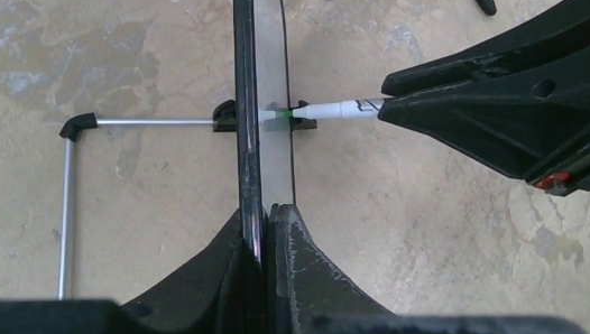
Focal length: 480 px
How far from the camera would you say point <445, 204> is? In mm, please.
Its depth is about 374 mm.
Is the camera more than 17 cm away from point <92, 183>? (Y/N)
Y
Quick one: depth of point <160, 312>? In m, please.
It's 0.070 m away.
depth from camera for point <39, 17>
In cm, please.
It's about 32.9 cm away.
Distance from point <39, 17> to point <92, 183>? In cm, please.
It comes to 12.5 cm.
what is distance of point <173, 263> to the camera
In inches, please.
It's roughly 12.6 in from the lens.
